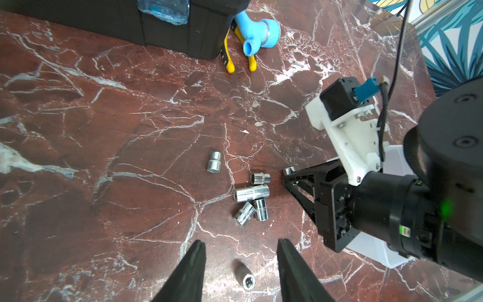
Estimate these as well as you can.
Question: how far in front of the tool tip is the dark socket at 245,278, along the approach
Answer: Estimated 5 cm.

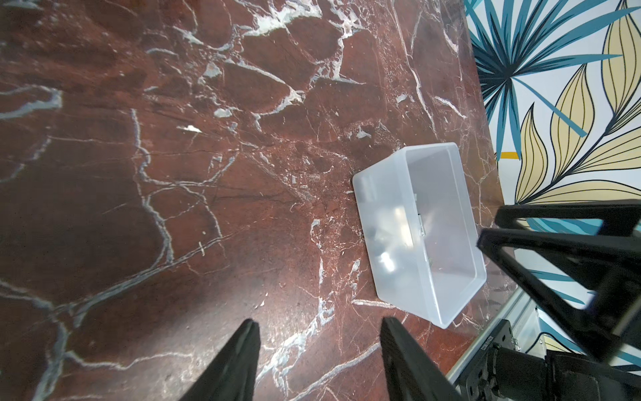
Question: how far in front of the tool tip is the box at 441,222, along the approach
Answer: Estimated 17 cm.

